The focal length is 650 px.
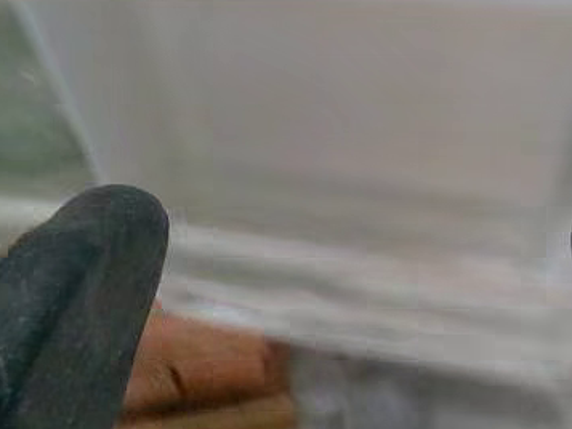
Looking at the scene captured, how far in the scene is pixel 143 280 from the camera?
93mm

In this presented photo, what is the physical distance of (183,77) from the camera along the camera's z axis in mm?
338

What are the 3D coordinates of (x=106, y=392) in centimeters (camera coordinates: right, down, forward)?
(-2.2, 2.2, 8.1)

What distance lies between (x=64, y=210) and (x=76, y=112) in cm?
30.6

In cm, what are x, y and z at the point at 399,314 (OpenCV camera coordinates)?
(8.3, 7.3, 47.8)

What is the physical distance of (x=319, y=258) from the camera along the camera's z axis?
1.470 ft

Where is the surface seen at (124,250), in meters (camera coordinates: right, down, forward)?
(-0.021, 0.004, 0.084)

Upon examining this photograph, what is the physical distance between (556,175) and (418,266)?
115 mm

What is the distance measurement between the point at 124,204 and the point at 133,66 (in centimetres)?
26.6

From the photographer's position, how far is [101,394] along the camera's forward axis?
80mm

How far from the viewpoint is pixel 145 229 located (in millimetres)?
92

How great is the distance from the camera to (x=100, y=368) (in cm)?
7.9

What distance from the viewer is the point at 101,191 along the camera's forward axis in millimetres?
91

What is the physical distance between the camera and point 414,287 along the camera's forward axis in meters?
0.458

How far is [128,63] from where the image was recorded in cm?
33.4

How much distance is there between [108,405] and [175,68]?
0.273 metres
